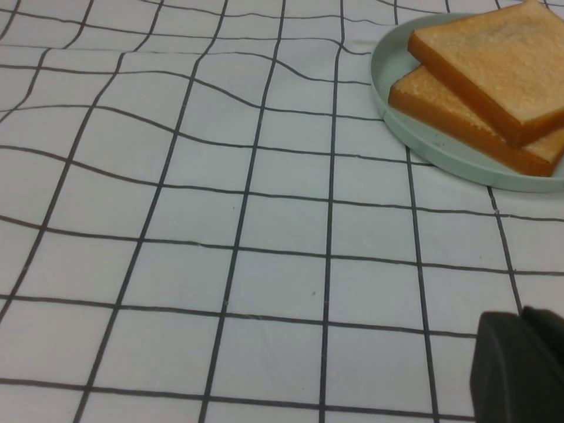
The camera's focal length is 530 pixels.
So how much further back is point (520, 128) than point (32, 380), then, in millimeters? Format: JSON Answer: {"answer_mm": 80}
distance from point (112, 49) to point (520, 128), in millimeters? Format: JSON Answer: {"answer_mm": 279}
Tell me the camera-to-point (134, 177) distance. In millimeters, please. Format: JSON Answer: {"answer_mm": 307}
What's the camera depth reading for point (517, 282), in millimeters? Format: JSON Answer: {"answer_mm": 271}
